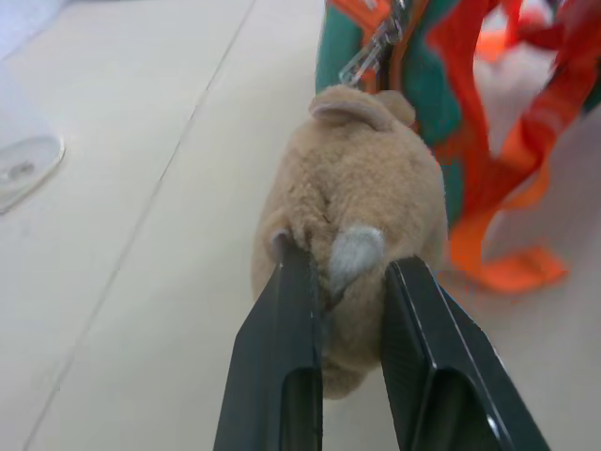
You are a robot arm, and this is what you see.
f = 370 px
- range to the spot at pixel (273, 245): 89 mm.
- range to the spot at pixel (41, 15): 599 mm.
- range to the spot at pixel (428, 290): 71 mm.
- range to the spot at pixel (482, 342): 63 mm.
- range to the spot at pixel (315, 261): 82 mm.
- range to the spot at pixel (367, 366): 84 mm.
